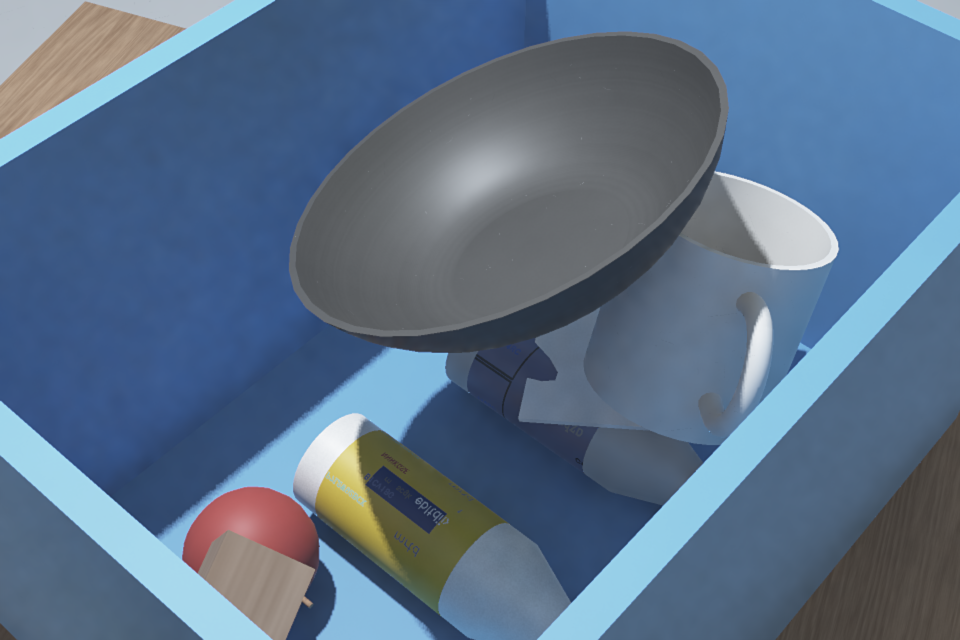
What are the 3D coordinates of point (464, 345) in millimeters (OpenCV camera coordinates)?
(-6, 9, 486)

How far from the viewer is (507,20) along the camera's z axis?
72.8 cm

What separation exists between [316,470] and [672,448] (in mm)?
167

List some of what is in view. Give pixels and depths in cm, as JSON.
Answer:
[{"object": "bowl", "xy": [514, 194], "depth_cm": 60.0}, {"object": "bottle", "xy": [428, 533], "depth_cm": 60.2}]

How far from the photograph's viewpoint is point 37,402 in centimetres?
59.4

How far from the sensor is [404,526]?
0.607 m

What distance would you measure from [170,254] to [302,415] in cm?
13.1

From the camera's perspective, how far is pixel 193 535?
1.962 ft

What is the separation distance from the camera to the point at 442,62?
2.299 ft

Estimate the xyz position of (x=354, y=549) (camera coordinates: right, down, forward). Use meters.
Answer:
(-0.060, 0.110, 0.653)

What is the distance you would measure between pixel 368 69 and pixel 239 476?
21.0 centimetres

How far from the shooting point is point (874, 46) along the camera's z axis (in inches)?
23.42

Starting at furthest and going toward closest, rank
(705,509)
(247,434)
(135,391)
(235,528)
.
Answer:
(247,434) → (135,391) → (235,528) → (705,509)

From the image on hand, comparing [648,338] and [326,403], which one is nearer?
[648,338]

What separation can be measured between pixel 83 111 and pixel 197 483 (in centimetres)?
21.9

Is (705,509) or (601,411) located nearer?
(705,509)

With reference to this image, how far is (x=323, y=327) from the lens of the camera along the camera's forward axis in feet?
2.440

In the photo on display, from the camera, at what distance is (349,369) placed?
726 millimetres
